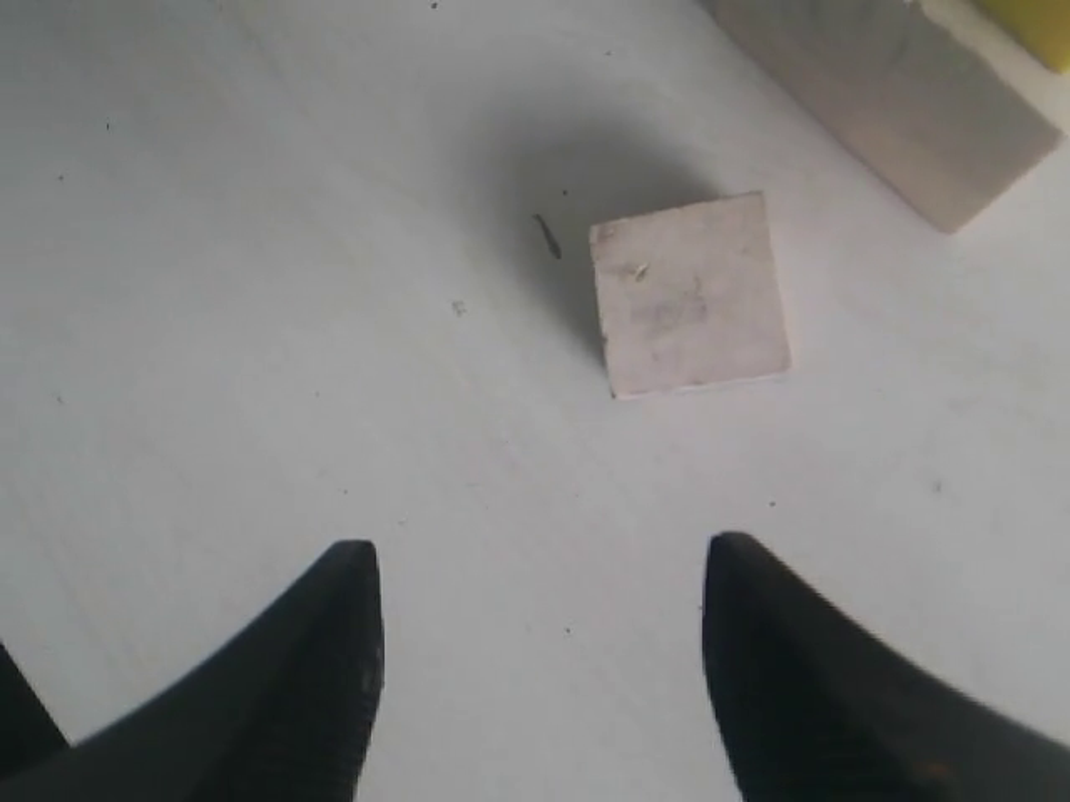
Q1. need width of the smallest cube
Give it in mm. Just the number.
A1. 39

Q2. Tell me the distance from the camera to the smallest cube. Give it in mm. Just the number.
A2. 179

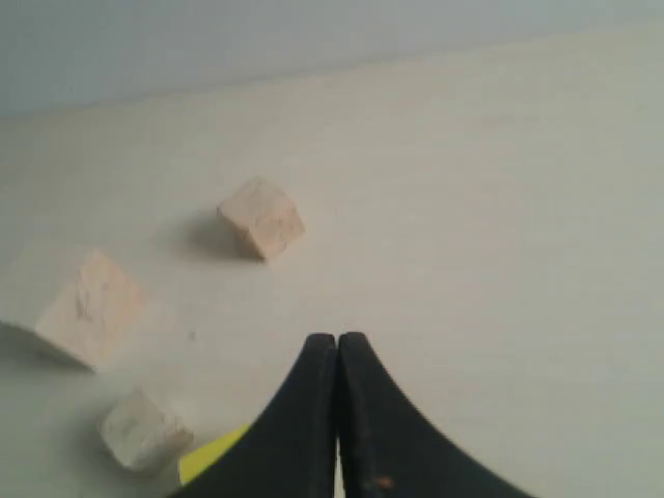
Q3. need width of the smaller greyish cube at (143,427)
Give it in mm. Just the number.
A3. 52

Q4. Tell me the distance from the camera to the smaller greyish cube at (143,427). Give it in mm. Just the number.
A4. 338

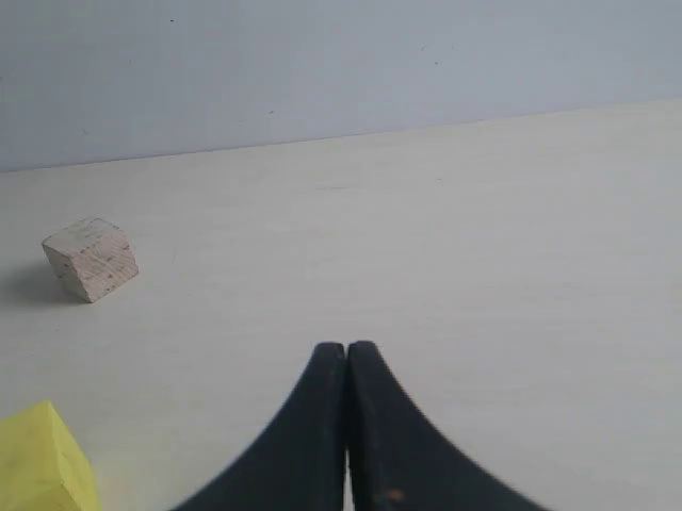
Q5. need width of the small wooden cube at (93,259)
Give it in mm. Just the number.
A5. 67

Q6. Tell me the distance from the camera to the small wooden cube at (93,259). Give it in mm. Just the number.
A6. 438

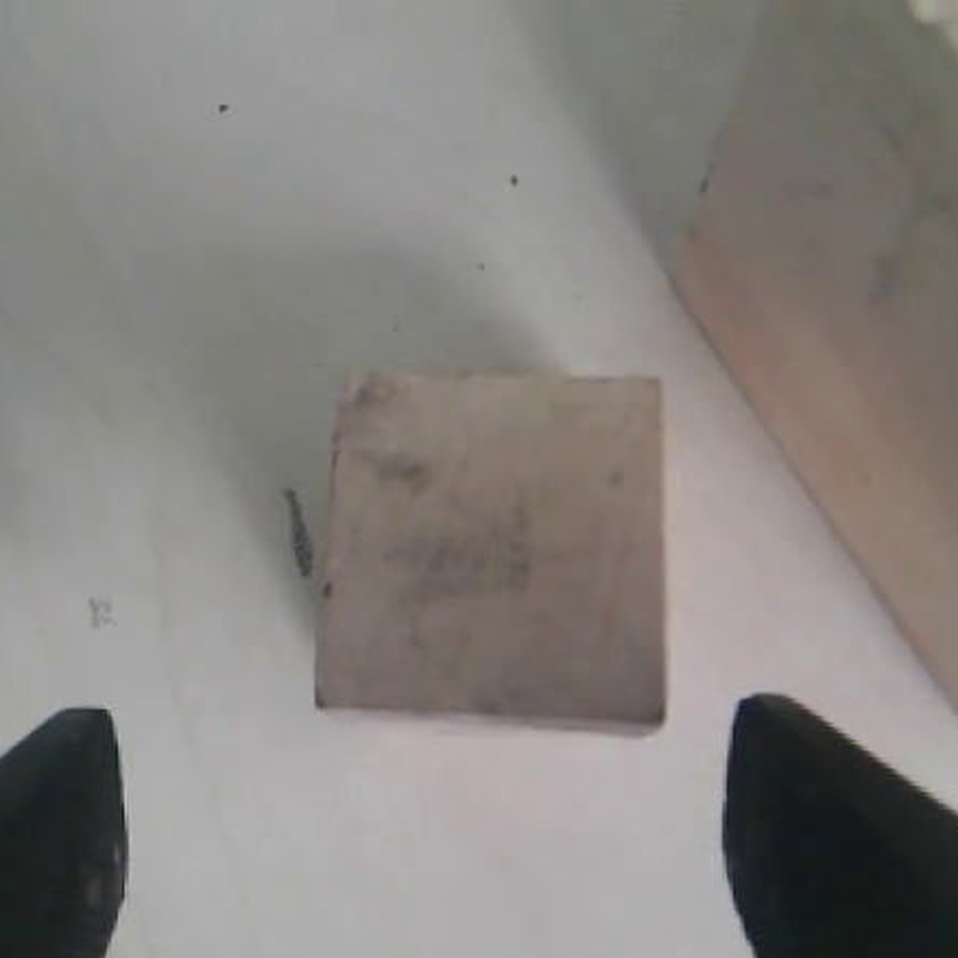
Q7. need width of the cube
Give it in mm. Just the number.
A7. 38

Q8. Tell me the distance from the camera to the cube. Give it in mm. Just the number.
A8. 121

